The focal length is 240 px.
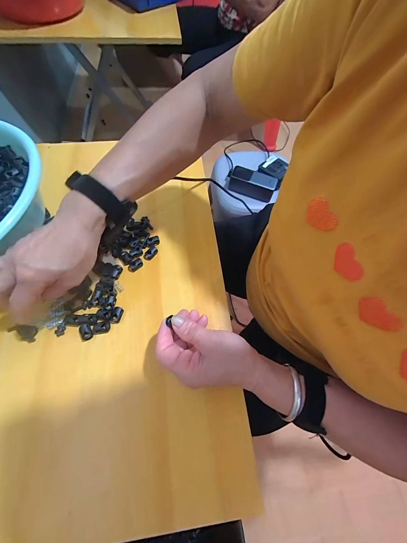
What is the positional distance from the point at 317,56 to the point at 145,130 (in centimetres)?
16.8

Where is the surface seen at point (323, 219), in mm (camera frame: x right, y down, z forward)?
(103, -44, 203)

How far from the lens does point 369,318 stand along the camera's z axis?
0.604 feet

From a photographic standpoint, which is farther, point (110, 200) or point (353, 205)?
point (110, 200)

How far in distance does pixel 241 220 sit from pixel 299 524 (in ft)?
2.54

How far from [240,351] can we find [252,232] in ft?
0.93

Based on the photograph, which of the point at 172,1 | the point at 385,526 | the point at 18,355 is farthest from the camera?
the point at 172,1

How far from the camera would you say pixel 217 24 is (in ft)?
3.52

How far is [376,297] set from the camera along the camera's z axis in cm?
17.5

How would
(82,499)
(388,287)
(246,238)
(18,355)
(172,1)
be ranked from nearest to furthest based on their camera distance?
1. (388,287)
2. (82,499)
3. (18,355)
4. (246,238)
5. (172,1)

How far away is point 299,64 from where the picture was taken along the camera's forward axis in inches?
7.43

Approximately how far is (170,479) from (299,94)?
398 millimetres

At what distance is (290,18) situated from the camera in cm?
18.5

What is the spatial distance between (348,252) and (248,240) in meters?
0.29

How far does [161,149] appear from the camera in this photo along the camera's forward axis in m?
0.26

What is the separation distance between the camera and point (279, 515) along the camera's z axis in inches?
24.04

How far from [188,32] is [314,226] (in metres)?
1.33

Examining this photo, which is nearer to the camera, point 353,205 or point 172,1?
point 353,205

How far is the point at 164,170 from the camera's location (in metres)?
0.28

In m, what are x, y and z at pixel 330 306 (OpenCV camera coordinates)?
(0.112, 0.031, 0.211)

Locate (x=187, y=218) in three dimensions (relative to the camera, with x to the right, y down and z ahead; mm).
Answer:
(-28, -93, 418)

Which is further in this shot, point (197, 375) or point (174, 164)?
point (174, 164)

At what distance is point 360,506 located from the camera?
63.2 cm
